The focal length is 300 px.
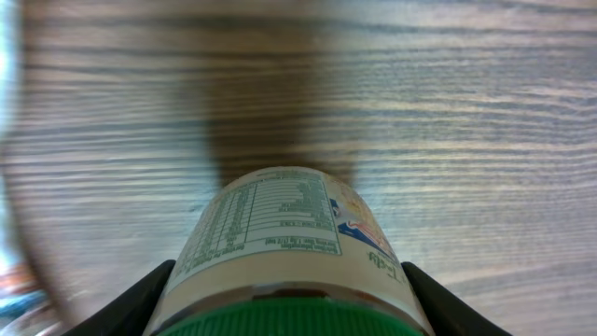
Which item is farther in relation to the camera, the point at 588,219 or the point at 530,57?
the point at 588,219

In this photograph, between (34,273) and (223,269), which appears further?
(34,273)

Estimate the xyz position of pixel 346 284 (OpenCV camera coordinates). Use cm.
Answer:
(1.0, 2.3, 5.9)

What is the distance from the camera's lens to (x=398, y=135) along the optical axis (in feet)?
0.39

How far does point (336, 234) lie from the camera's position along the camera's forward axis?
73 millimetres

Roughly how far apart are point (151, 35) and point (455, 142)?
0.12m

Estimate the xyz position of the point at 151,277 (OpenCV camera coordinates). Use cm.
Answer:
(-3.8, 3.0, 8.0)

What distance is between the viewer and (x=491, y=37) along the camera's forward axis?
0.10 m

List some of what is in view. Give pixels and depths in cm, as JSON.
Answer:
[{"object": "jar", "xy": [279, 224], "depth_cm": 7.4}]

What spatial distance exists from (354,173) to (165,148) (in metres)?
0.08

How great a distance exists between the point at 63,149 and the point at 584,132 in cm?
20.6

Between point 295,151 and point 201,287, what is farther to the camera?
point 295,151

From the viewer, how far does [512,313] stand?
0.574 feet

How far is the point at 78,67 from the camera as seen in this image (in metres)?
0.10

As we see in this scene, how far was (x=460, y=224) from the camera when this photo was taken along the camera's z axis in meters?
0.14

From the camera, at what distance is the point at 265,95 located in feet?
0.35

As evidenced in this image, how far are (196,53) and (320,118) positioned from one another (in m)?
0.05

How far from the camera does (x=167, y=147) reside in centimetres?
11.5
